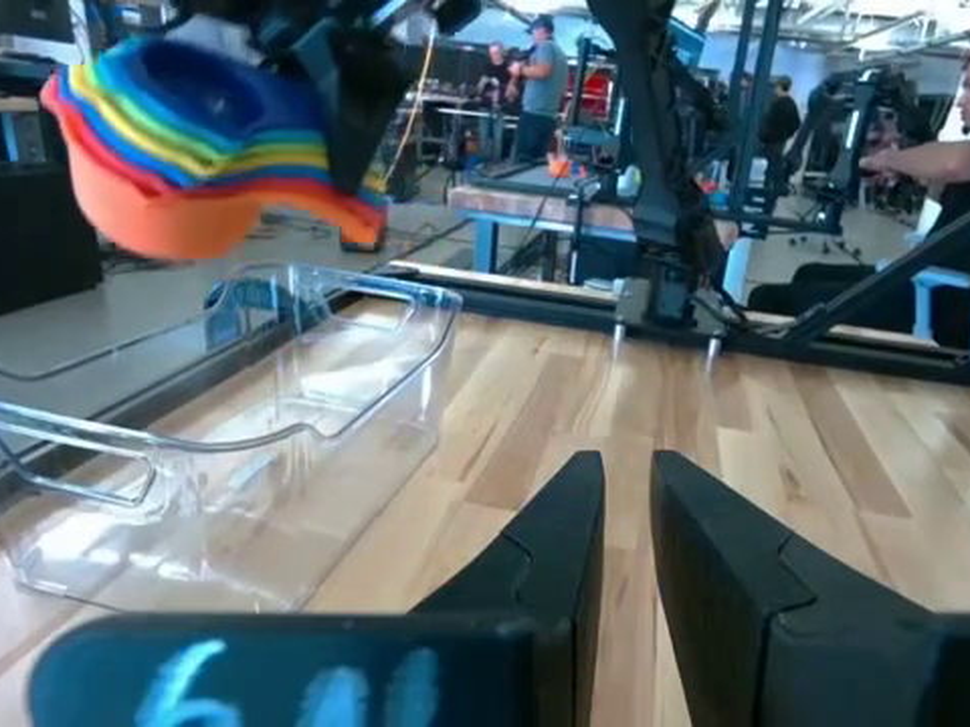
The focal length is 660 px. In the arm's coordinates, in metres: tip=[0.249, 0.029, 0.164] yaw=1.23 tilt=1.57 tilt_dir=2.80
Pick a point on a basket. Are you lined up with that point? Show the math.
Basket: at (197, 461)
Spot straight below the gripper: below the image
Error right in the image ≈ -0.153 m
Error up in the image ≈ 0.132 m
Image right, in the arm's axes = (cos(yaw), sin(yaw)) = (cos(1.23), sin(1.23)) = (0.334, 0.942)
Image up, in the arm's axes = (-sin(yaw), cos(yaw)) = (-0.942, 0.334)
Move = error right × image right + error up × image up = -0.153 × (0.334, 0.942) + 0.132 × (-0.942, 0.334) = (-0.175, -0.100) m
New position = tip + move = (0.249, 0.029) + (-0.175, -0.100) = (0.074, -0.071) m
Length of the move = √((-0.175)² + (-0.100)²) = 0.202 m
Lined up (within 0.02 m)? 0.202 ≥ 0.02, so no
